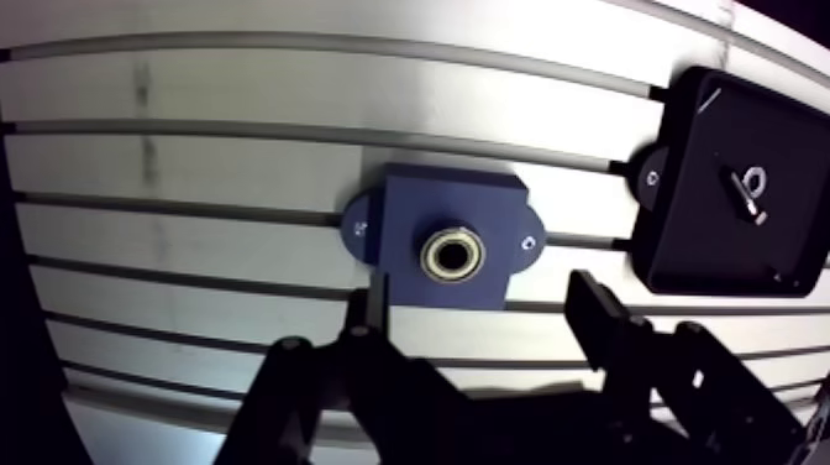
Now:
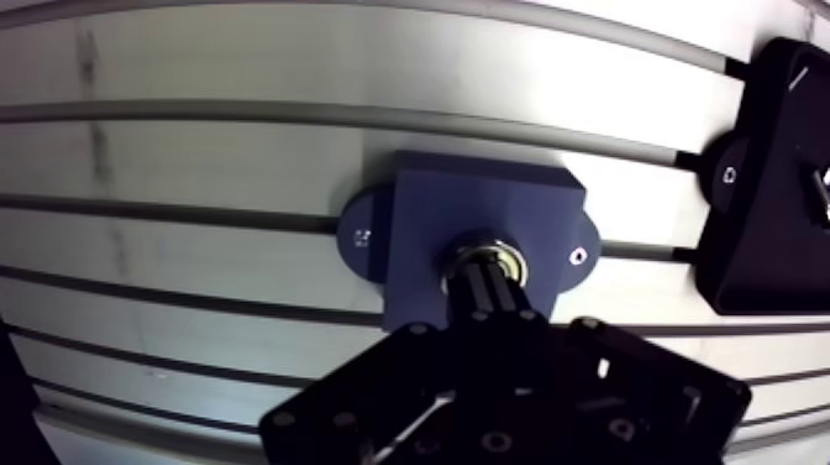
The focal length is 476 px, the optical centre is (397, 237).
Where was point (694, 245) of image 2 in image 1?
[628, 236]
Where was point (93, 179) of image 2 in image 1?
[142, 182]
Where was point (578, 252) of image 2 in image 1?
[529, 240]
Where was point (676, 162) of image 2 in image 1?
[609, 169]
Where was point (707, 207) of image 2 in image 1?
[636, 204]
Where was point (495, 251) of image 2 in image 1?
[461, 236]
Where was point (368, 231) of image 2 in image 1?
[365, 224]
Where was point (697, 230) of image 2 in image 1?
[630, 224]
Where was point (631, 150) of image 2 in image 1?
[571, 160]
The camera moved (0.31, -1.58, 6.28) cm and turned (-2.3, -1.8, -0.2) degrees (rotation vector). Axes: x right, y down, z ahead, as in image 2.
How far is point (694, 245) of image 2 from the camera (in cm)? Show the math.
Same point in image 1: (628, 236)
Lens distortion: too large to triangulate
Estimated depth ≈ 21.2 cm
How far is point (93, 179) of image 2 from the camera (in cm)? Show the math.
Same point in image 1: (142, 182)
Lens distortion: too large to triangulate
Estimated depth ≈ 19.7 cm
